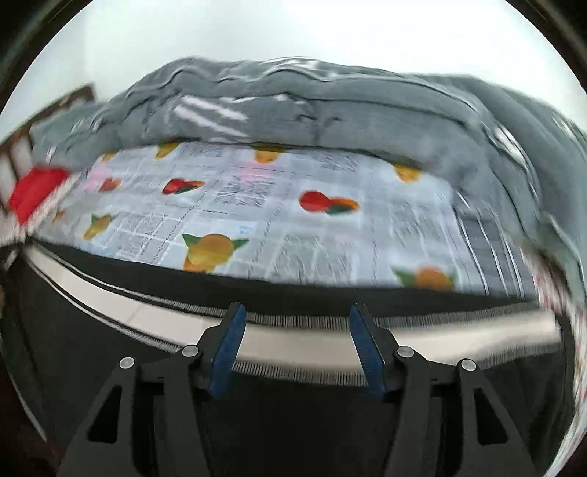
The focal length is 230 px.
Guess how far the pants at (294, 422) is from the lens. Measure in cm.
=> 11.8
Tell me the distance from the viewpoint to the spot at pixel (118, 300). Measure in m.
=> 0.180
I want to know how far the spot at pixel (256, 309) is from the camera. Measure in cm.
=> 17.7
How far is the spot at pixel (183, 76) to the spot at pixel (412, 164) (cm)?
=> 49.5
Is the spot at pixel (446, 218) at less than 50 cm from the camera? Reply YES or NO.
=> YES
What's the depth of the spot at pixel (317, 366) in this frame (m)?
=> 0.147
